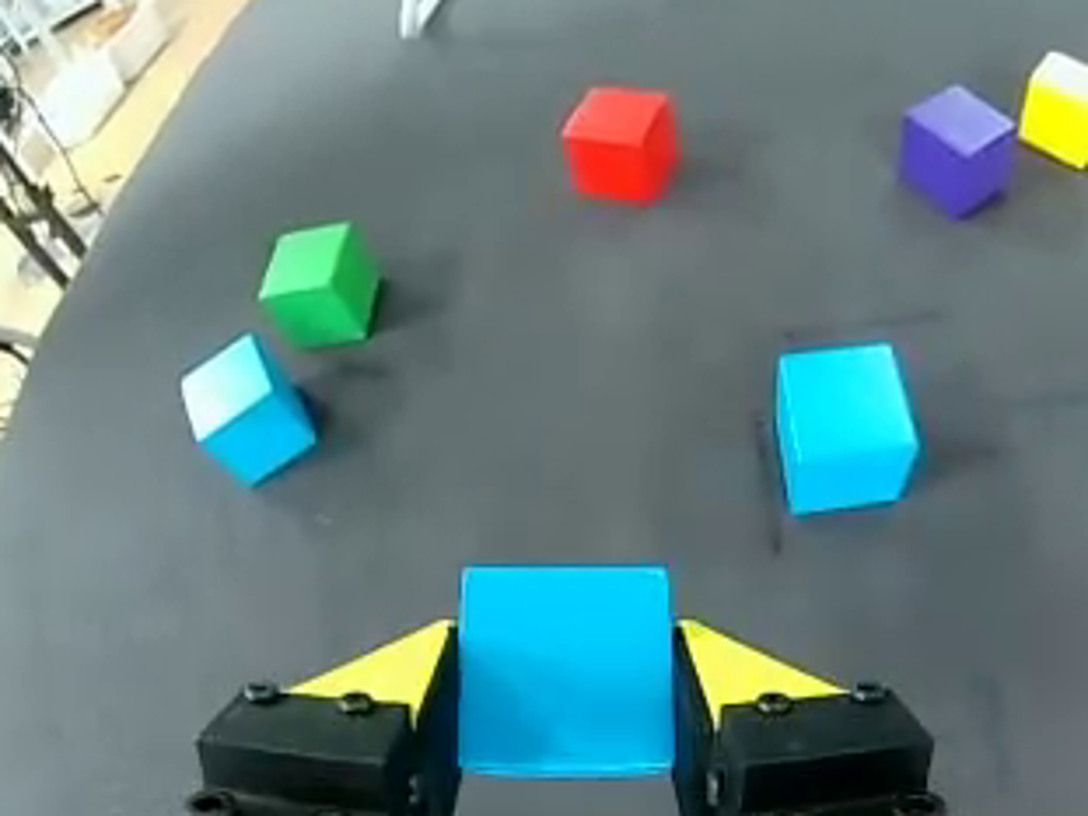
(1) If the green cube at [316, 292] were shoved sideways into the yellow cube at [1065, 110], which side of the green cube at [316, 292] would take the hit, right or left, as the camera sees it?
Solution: right
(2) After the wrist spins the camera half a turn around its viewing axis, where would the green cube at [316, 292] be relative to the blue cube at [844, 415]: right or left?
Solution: right
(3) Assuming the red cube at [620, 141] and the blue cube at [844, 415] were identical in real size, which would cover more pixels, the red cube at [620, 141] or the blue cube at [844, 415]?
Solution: the blue cube
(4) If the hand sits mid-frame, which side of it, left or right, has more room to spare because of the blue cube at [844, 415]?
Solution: left
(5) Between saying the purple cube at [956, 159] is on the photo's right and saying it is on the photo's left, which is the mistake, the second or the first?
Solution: the second
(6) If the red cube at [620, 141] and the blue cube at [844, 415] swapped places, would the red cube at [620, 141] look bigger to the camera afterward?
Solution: yes
